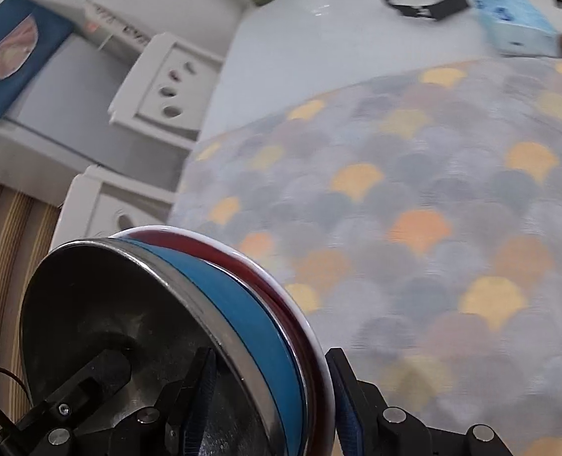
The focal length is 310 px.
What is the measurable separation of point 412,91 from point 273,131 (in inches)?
8.03

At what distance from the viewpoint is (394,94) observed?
1.114ft

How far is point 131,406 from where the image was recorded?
0.13 metres

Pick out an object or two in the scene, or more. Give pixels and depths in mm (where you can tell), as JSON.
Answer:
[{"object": "scale-patterned cloth", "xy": [461, 225], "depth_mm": 244}, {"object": "nested bowls", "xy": [261, 341]}]

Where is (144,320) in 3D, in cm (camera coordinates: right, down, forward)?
(-6.6, 4.4, 13.4)

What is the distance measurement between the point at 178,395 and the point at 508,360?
0.779 ft

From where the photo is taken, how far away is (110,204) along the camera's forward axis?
55.5 centimetres

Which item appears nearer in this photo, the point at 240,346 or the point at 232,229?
the point at 240,346

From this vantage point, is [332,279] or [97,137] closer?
[332,279]

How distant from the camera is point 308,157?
37.8 cm

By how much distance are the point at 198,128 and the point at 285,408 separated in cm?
73.3

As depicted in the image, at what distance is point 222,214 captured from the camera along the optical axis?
0.43 metres

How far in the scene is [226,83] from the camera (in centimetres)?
63.7

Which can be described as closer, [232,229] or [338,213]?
[338,213]

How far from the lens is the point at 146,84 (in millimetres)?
645

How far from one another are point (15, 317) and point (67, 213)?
1.13 meters

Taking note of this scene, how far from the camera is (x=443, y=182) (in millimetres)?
268

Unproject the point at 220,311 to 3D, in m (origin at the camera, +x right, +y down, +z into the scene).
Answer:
(-0.017, 0.023, 0.082)
